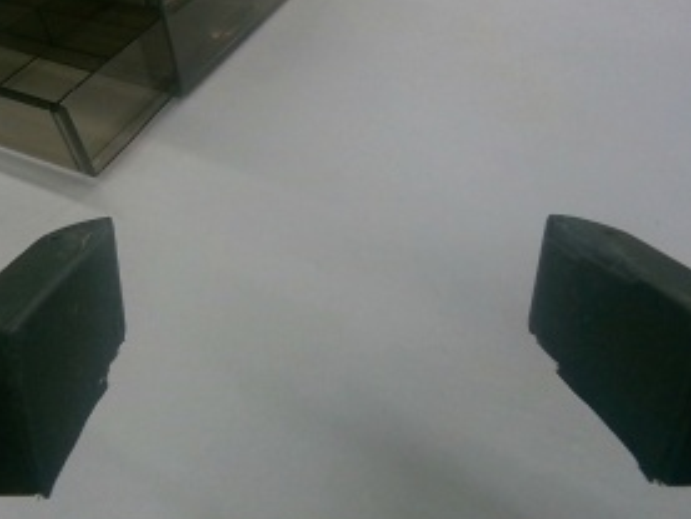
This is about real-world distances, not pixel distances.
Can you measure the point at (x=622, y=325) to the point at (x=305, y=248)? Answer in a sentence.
The 3D distance between the point at (x=622, y=325) and the point at (x=305, y=248) comes to 4.1 in.
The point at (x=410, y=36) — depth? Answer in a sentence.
The estimated depth of the point at (x=410, y=36) from the camera is 9.9 in.
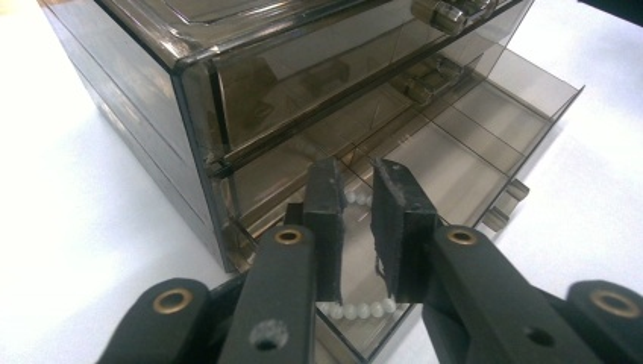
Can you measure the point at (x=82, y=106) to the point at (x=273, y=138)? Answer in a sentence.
The 3D distance between the point at (x=82, y=106) and the point at (x=273, y=138) comes to 6.2 in.
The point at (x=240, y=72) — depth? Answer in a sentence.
The estimated depth of the point at (x=240, y=72) from the camera is 2.9 in.
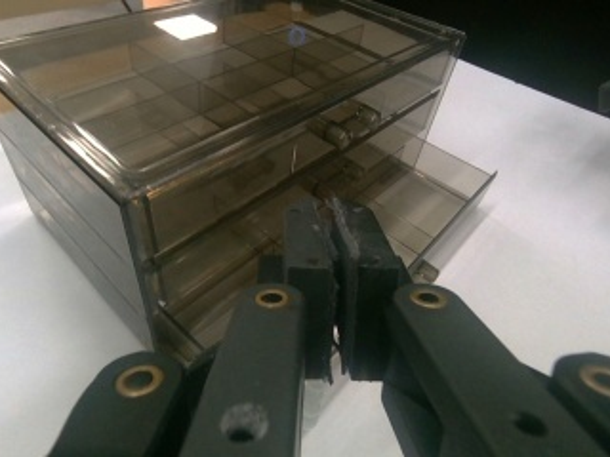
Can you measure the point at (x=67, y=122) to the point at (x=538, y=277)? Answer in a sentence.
The 3D distance between the point at (x=67, y=122) and the point at (x=538, y=277) comes to 10.7 in.
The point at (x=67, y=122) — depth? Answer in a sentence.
The estimated depth of the point at (x=67, y=122) from the camera is 5.5 in.
